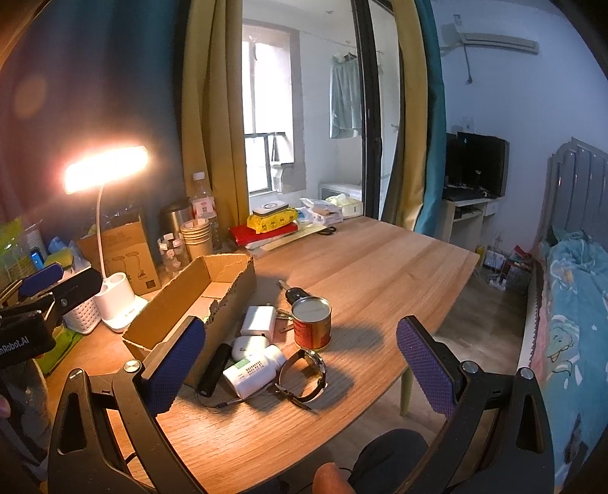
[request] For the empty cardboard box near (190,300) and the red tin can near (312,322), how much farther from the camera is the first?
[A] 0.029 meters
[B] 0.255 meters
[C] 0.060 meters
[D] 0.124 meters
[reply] D
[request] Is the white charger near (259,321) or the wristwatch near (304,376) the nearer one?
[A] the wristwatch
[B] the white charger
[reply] A
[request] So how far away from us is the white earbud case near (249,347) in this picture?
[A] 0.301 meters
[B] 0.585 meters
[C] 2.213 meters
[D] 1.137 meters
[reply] A
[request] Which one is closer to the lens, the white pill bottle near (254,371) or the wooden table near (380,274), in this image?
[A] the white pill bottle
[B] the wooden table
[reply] A
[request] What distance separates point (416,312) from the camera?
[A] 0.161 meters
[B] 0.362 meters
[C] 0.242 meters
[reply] B
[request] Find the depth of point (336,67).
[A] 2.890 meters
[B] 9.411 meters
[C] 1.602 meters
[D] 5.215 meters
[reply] C
